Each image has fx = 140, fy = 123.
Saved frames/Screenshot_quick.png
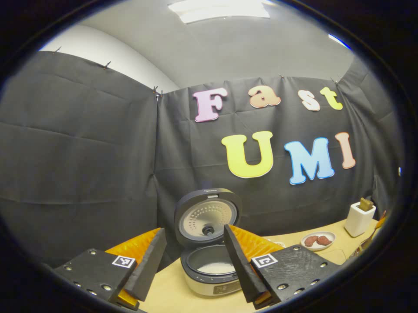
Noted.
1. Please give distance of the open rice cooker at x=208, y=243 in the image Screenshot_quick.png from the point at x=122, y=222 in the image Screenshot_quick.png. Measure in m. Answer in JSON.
{"answer_m": 0.618}
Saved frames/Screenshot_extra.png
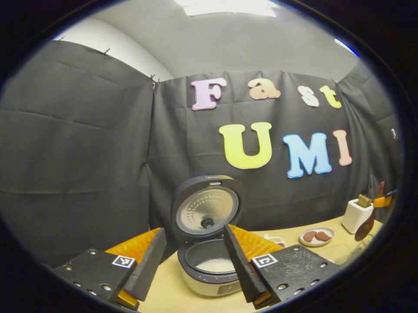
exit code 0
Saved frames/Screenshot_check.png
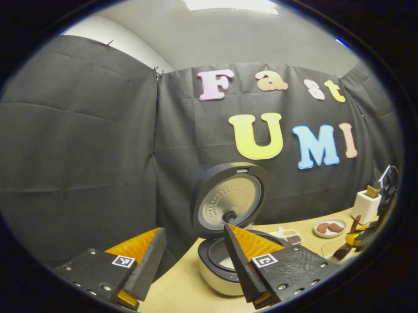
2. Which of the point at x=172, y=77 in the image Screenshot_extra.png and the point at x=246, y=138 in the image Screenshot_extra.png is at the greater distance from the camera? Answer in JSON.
{"answer": "point at x=172, y=77 in the image Screenshot_extra.png"}
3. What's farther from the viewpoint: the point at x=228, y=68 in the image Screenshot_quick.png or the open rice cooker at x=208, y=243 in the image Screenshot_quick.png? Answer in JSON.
{"answer": "point at x=228, y=68 in the image Screenshot_quick.png"}
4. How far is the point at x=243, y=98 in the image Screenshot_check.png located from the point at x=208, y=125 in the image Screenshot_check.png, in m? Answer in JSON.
{"answer_m": 0.356}
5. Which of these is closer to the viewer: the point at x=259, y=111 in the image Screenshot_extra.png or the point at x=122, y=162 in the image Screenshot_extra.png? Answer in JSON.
{"answer": "point at x=122, y=162 in the image Screenshot_extra.png"}
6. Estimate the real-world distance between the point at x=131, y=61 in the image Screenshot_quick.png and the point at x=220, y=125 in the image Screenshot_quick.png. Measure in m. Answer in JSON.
{"answer_m": 2.441}
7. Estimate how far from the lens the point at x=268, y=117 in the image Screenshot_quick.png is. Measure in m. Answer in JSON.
{"answer_m": 0.955}
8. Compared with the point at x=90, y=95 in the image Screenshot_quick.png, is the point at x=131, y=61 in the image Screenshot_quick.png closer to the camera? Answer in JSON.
{"answer": false}
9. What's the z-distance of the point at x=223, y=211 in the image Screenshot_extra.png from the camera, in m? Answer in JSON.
{"answer_m": 0.435}
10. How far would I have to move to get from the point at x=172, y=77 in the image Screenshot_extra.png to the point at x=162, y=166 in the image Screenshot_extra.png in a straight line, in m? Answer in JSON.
{"answer_m": 3.083}
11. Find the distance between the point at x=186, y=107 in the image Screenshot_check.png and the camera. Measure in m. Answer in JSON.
{"answer_m": 0.994}
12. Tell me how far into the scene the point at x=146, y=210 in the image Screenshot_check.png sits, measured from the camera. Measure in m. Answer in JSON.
{"answer_m": 0.800}
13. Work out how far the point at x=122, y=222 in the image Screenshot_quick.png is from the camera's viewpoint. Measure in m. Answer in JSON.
{"answer_m": 0.663}
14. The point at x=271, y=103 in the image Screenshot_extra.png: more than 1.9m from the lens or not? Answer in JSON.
{"answer": false}
